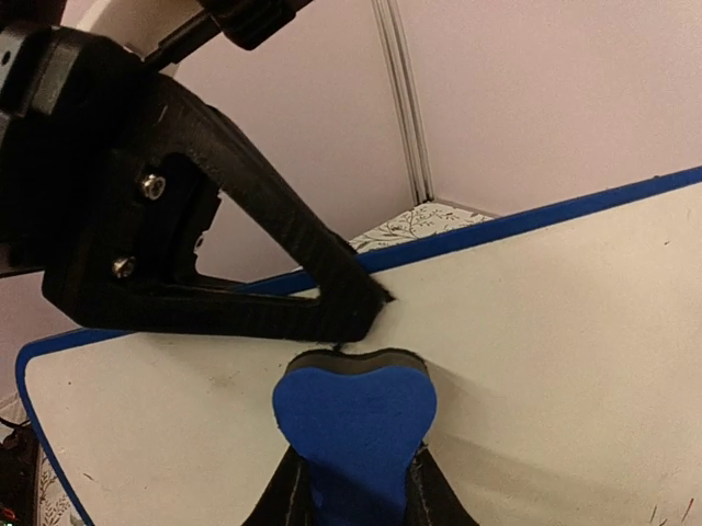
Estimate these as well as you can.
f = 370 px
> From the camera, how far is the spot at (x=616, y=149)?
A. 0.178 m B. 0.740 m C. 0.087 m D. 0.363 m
D.
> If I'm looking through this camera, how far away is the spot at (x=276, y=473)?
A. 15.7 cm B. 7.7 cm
B.
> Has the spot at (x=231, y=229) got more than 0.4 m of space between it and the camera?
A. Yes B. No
A.
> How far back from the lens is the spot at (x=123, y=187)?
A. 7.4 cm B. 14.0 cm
A.
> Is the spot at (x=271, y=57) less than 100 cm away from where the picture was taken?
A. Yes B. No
A.
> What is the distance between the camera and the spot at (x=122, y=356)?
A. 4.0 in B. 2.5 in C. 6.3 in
A.
